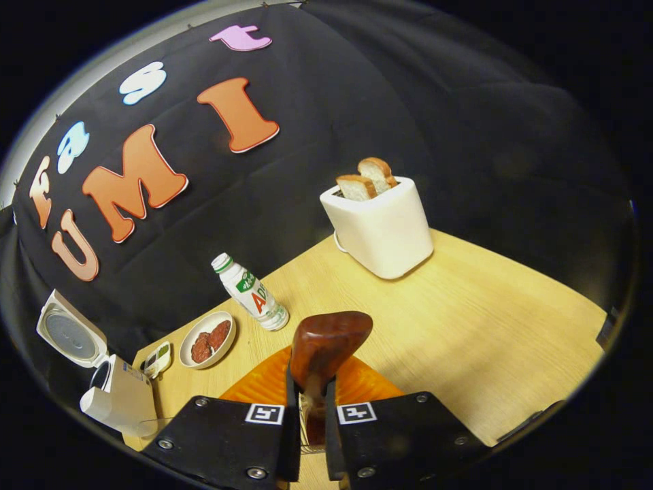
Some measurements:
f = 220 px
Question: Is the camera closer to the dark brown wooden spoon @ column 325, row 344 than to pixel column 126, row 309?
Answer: Yes.

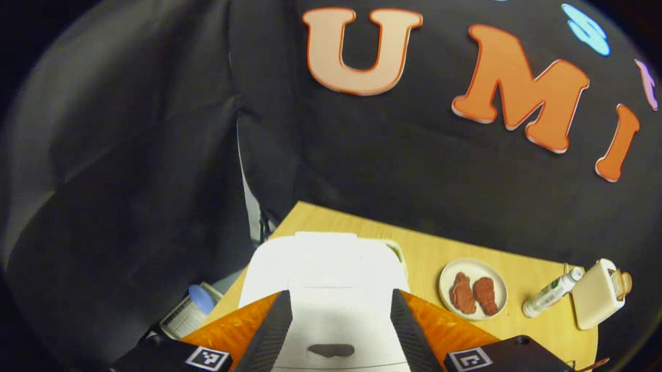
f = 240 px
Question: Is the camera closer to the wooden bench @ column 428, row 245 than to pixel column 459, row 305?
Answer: No.

